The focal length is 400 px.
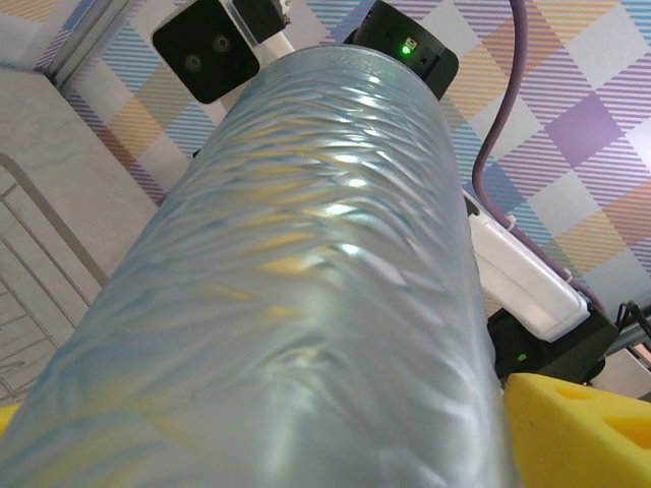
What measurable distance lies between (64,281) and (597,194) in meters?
0.825

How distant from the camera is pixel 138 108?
0.769 m

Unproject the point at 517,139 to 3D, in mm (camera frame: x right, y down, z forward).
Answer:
(335, -179, 674)

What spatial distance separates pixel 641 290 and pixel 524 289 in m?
0.540

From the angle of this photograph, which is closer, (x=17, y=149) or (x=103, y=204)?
(x=17, y=149)

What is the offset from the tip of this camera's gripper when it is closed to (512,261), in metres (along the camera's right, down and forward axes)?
(0.163, -0.021, 0.246)

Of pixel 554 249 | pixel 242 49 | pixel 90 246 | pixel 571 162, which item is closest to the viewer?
pixel 242 49

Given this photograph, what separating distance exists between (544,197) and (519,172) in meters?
0.065

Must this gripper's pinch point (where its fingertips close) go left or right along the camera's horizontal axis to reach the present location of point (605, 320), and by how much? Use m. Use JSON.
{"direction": "right", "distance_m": 0.262}

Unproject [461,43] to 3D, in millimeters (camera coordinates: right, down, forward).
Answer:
(230, -329, 645)

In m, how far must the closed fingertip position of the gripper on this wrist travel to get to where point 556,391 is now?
0.049

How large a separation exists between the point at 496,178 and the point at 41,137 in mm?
746

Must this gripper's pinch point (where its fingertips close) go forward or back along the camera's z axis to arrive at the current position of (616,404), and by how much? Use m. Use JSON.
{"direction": "back", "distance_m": 0.019}

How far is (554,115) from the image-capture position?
65.2 centimetres

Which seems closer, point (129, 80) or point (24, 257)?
point (24, 257)

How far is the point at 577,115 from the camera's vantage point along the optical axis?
64.7 centimetres

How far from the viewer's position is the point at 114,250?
58.6 cm

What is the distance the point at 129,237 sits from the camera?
2.064ft

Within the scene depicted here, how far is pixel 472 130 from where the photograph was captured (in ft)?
2.238

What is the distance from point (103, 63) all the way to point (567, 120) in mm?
839

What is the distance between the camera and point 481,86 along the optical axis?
65.9 cm

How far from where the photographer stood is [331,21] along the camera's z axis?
2.191ft

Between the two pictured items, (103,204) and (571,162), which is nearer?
(103,204)

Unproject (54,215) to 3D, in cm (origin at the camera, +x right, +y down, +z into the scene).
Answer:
(-36.0, -4.1, 53.6)

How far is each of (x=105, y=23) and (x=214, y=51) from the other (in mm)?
686

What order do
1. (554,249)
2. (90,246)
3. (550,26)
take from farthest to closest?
(554,249) > (550,26) > (90,246)

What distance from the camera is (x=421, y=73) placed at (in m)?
0.250
